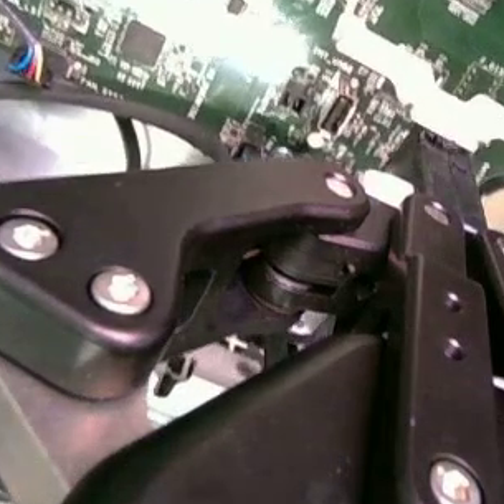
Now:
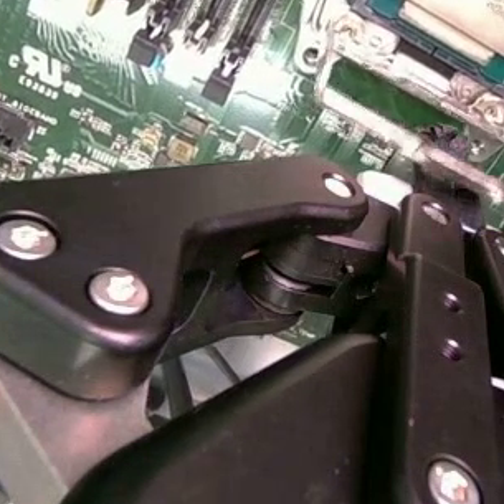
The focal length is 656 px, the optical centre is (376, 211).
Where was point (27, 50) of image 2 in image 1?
out of view
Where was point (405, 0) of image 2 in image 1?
out of view
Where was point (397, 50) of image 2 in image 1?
out of view
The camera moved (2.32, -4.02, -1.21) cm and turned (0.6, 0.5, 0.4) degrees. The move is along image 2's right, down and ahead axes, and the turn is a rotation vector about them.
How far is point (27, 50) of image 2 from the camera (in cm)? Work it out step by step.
Match in image 1: out of view, so can't triangulate
Estimated depth ≈ 18.1 cm
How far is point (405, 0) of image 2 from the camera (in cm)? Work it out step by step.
Match in image 1: out of view, so can't triangulate
Estimated depth ≈ 17.0 cm
